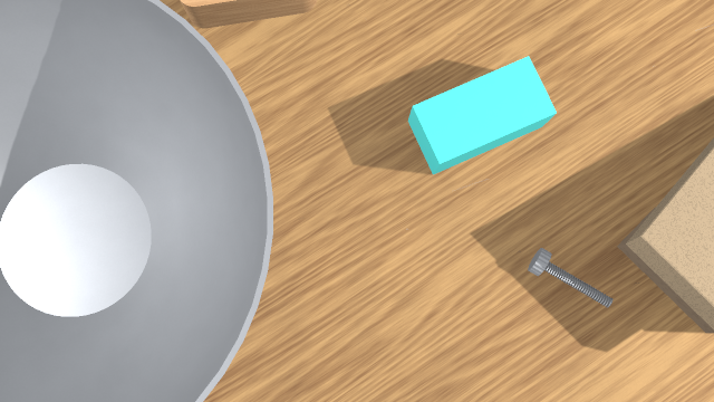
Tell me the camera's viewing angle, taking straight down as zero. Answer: 9°.
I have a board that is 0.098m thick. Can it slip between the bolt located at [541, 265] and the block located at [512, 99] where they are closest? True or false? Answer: False.
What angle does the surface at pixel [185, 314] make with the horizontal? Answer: 44°.
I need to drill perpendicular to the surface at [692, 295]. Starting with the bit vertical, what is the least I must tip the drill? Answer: 71°.
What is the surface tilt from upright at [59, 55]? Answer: 40°.
